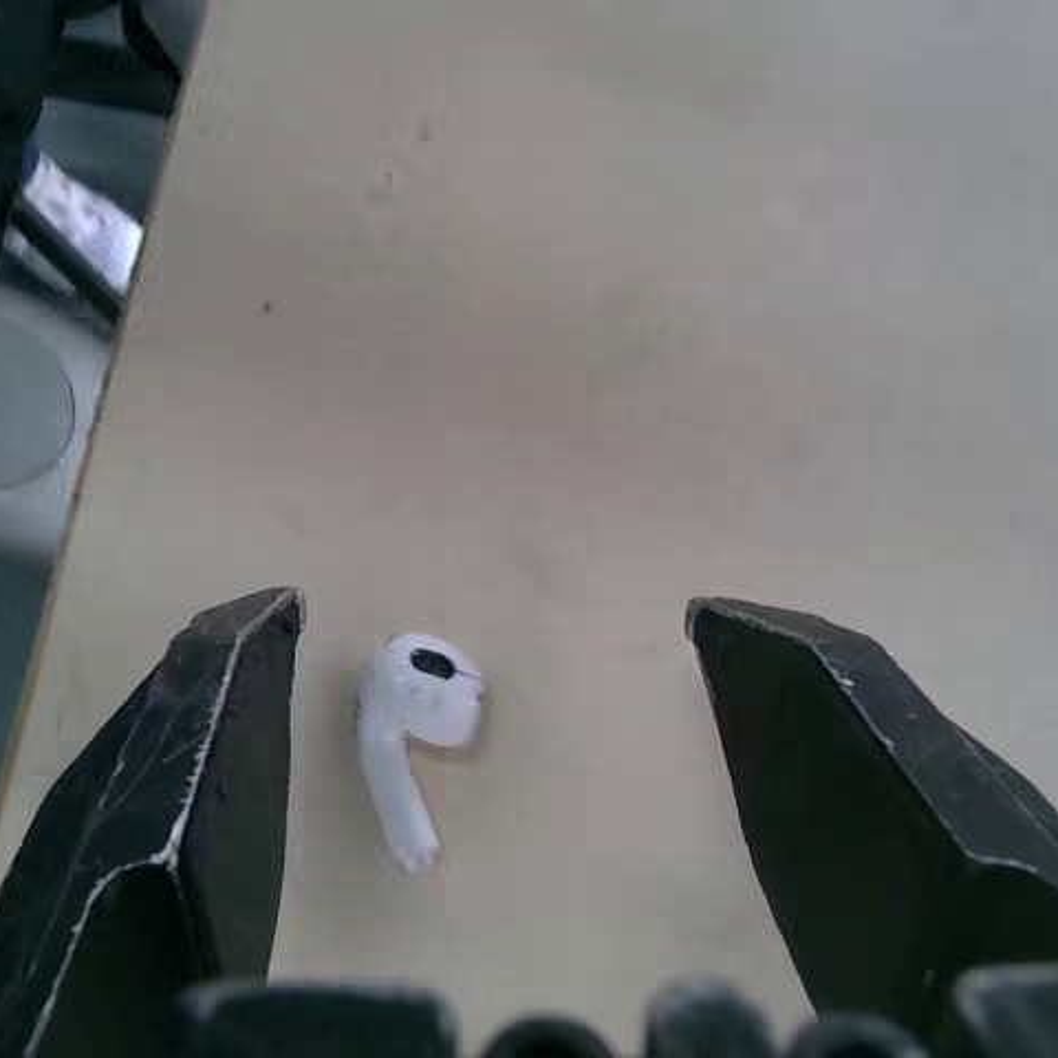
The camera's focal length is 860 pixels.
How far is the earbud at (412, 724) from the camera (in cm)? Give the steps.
True span ~ 2.7 cm
Opposite edges: (381, 827), (439, 639)
Span in the image = sqrt((439 - 381)**2 + (827 - 639)**2) = 197 px
Depth = focal length * true span / span in the image = 860 * 2.7 / 197 = 11.8 cm
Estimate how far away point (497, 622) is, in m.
0.126
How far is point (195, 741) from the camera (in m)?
0.067
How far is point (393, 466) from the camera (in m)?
0.132
